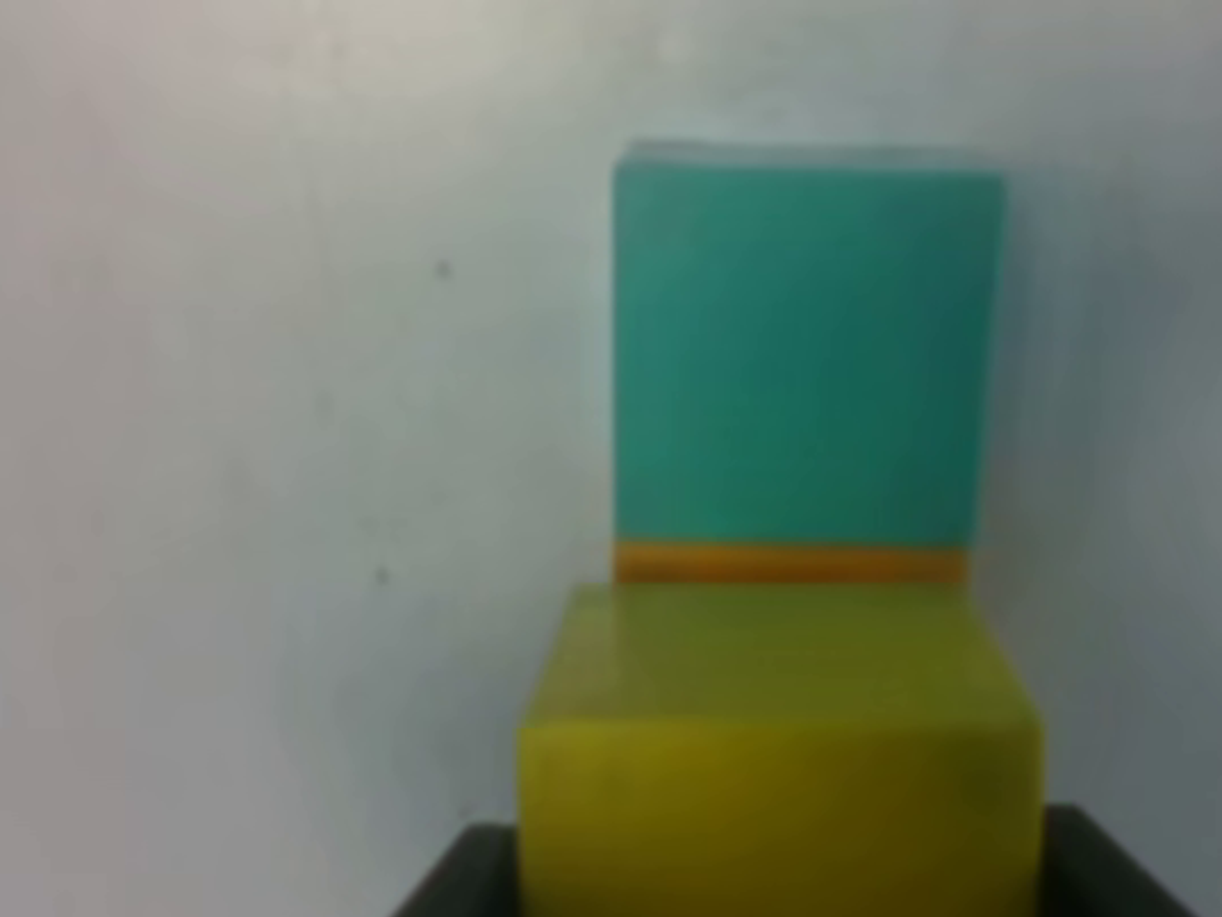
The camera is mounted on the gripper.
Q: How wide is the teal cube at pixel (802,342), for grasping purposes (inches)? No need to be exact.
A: 2 inches
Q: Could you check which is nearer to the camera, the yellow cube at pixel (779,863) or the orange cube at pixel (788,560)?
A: the yellow cube
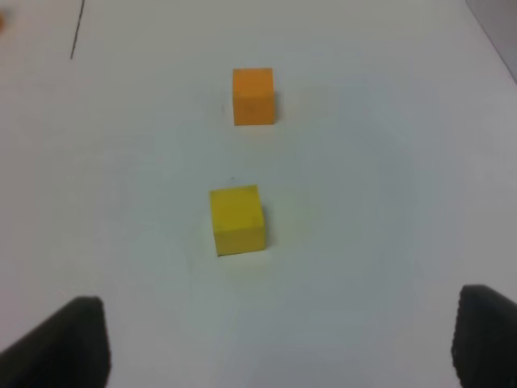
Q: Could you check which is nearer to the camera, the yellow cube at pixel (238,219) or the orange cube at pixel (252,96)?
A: the yellow cube
